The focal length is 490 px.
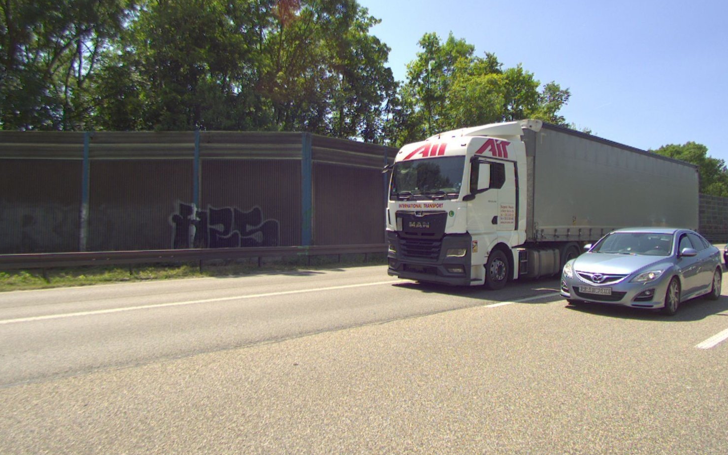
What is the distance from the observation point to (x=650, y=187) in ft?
56.9

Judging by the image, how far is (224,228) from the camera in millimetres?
18078

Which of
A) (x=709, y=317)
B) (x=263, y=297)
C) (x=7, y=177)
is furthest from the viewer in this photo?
(x=7, y=177)

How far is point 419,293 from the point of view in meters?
10.7

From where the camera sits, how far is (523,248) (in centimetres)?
1207

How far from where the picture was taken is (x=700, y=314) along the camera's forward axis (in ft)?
27.4

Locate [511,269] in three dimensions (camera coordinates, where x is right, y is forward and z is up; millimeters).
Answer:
(3501, 11839, -965)

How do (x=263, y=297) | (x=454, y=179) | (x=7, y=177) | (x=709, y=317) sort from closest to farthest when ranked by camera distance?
(x=709, y=317)
(x=263, y=297)
(x=454, y=179)
(x=7, y=177)

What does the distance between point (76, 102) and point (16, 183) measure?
8.34 metres

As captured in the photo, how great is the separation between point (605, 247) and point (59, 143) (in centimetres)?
1799

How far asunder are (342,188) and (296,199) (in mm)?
2129

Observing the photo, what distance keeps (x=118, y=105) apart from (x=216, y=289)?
1352 cm

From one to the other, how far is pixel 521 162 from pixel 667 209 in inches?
390

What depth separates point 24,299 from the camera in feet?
30.4

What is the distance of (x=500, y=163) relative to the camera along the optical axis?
11544 mm

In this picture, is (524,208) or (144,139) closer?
(524,208)

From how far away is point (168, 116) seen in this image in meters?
18.3

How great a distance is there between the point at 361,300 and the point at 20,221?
48.2 feet

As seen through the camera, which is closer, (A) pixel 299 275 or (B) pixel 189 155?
(A) pixel 299 275

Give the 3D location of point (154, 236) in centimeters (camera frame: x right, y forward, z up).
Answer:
(-768, 1782, -33)

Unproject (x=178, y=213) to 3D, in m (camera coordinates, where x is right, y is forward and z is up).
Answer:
(-6.84, 17.95, 0.49)

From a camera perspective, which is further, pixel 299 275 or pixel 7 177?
pixel 7 177

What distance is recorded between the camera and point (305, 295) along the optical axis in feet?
33.4
